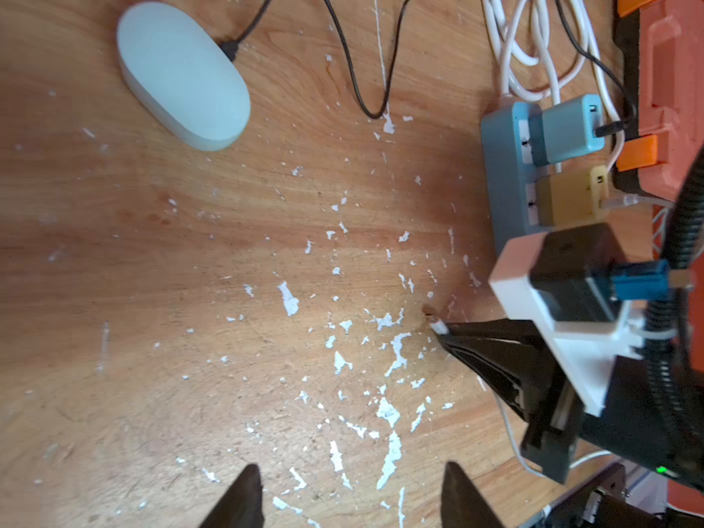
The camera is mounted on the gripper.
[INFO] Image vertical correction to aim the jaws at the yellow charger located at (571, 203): up
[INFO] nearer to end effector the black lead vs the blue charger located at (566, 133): the black lead
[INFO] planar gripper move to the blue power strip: right 13 centimetres, then up 4 centimetres
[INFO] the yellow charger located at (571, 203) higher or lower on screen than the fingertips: higher
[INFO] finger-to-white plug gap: 19 centimetres
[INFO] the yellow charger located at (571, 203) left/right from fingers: right 18 centimetres
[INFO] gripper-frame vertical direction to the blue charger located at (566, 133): up
